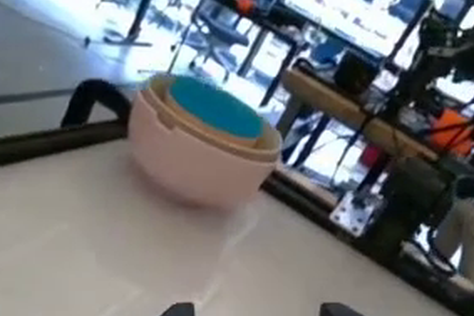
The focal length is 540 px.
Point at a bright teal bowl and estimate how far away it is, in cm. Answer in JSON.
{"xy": [208, 104], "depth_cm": 62.3}
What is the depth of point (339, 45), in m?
3.610
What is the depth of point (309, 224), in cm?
77.0
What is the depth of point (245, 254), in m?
0.597
